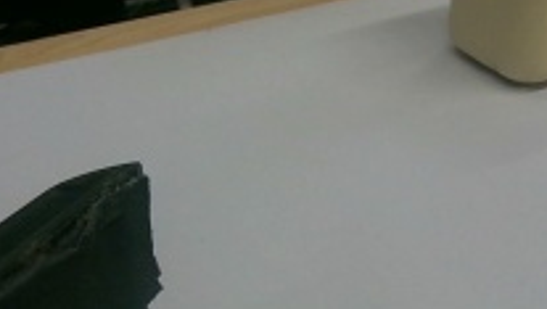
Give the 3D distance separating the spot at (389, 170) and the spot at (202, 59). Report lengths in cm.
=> I'd say 17 cm.
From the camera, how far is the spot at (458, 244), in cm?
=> 22 cm, roughly.
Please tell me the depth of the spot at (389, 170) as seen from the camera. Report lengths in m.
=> Approximately 0.27 m.
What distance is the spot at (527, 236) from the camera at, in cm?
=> Roughly 22 cm from the viewpoint.
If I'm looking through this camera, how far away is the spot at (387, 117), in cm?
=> 30 cm or so.
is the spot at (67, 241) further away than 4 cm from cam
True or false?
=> True
